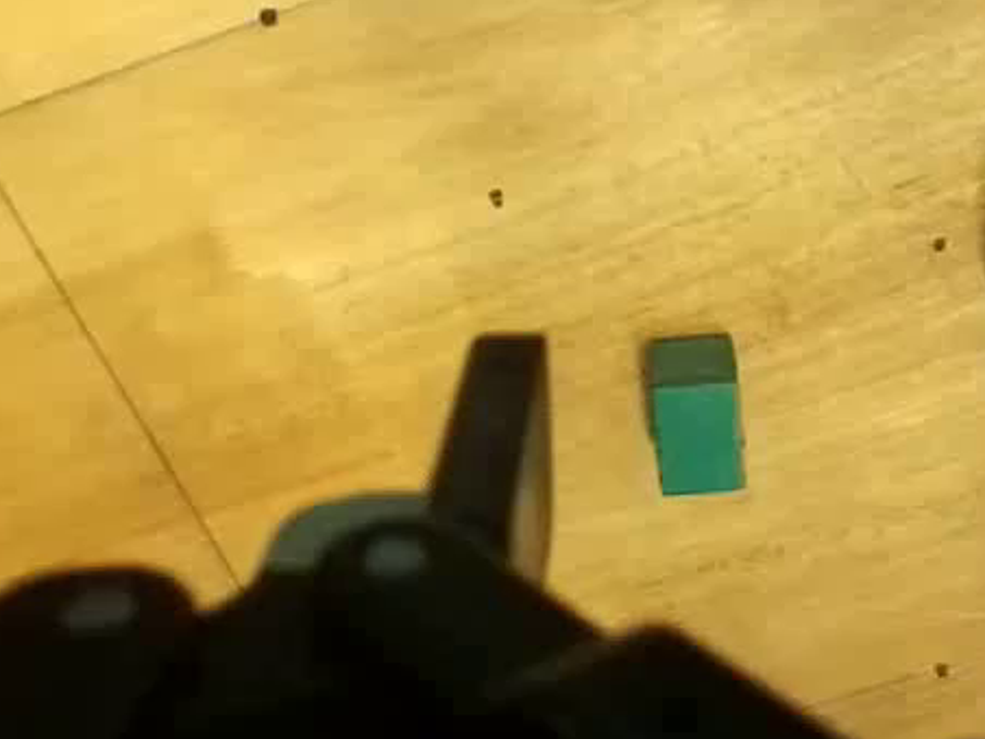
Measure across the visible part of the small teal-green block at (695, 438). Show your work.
Actual size ≈ 5.4 cm
Endpoints: (686, 336), (700, 495)
Size in the image = sqrt((700 - 686)^2 + (495 - 336)^2) = 160 px
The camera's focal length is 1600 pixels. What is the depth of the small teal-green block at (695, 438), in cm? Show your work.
Distance from the camera = focal length * actual size / size in the image = 1600 * 5.4 / 160 = 54.0 cm
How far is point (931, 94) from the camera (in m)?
0.52
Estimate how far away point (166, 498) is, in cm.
56.8
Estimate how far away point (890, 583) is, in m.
0.60
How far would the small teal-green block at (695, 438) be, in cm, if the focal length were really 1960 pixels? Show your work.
Distance from the camera = focal length * actual size / size in the image = 1960 * 5.4 / 160 = 66.2 cm
